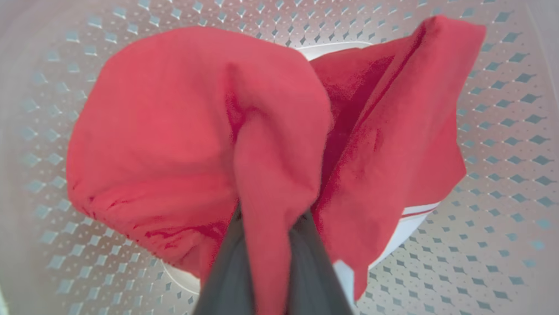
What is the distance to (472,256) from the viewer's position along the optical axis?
0.178 meters

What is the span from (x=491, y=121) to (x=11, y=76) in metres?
0.264

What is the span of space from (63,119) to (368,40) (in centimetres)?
21.3

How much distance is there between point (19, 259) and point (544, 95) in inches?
10.68

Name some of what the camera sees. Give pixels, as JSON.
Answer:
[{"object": "clothing", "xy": [157, 133]}]

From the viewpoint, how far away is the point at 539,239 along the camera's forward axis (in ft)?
0.500

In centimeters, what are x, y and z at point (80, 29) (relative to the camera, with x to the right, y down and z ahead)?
(-9.4, -6.0, 12.3)

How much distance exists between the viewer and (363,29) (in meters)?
0.201

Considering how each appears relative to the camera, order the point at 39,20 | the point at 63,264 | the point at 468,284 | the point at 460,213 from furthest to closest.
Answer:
the point at 460,213, the point at 468,284, the point at 63,264, the point at 39,20

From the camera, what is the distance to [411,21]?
0.188 meters

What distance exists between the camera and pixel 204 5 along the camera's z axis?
146mm

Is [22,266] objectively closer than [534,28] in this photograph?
Yes

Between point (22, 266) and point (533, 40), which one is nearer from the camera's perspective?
point (22, 266)

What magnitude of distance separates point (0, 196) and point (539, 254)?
27.3 cm

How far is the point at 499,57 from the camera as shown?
0.157 meters

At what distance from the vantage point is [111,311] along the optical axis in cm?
14.8

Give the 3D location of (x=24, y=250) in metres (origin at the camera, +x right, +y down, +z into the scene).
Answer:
(-0.111, 0.041, 0.112)

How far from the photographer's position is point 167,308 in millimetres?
186
